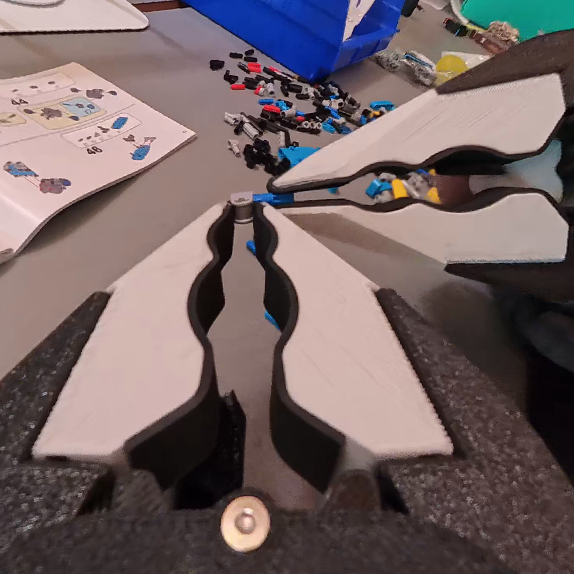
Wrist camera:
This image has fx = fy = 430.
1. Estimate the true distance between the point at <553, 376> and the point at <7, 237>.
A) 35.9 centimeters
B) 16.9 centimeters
A)
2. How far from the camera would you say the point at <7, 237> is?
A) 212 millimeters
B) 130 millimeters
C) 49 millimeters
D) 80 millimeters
A)
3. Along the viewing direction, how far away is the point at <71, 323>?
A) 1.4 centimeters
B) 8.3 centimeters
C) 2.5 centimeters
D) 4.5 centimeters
B)
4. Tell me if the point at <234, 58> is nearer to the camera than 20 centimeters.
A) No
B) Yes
A)
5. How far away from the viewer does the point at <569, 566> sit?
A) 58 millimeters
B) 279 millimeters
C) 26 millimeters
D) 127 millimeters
A)
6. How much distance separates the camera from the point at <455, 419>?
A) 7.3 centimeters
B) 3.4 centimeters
A)
